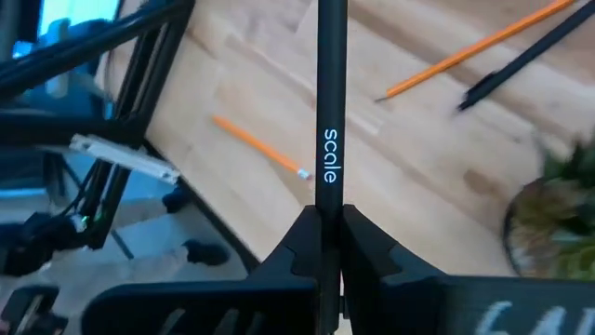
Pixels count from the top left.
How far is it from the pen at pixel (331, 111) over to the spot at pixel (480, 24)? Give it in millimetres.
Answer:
Roughly 256 millimetres in a straight line.
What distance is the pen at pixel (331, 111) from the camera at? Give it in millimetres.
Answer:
Maybe 97 millimetres.
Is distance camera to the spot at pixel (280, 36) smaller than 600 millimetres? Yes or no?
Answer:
Yes
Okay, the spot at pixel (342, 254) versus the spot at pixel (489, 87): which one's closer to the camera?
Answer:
The spot at pixel (342, 254), it seems.
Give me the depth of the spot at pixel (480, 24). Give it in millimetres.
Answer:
Maybe 270 millimetres.
